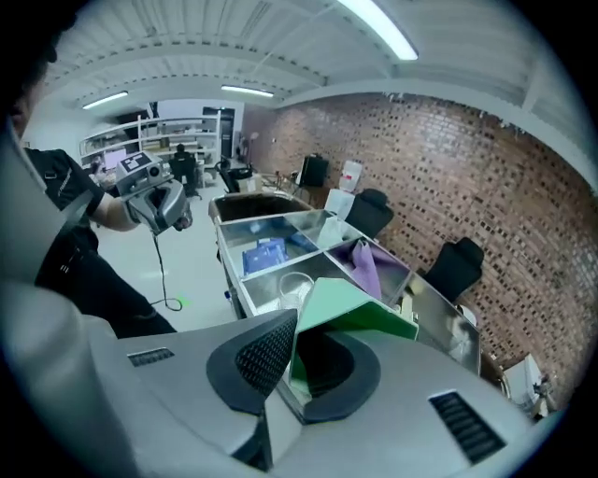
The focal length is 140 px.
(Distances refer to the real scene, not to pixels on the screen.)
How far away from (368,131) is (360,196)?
6.870 ft

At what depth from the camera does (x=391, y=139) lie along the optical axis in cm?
233.4

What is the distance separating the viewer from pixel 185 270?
2.361 m

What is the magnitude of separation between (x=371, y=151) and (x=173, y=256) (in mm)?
5154

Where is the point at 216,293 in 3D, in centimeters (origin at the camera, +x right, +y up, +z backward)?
(-125.7, -92.6, -217.1)

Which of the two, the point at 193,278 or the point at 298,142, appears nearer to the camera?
the point at 193,278

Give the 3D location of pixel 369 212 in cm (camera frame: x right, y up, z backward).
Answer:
(132.8, 45.6, -213.8)

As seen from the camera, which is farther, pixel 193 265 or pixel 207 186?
pixel 207 186

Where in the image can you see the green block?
(354, 306)

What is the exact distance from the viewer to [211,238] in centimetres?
323.8

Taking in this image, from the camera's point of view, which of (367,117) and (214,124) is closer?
(367,117)

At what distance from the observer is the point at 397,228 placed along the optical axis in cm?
264.5

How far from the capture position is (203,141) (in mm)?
5328

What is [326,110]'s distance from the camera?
11.790 feet

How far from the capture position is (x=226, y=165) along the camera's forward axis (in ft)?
8.425

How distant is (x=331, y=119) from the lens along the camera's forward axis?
11.671ft

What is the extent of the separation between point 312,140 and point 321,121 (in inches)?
28.72

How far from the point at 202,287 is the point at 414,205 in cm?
435.6
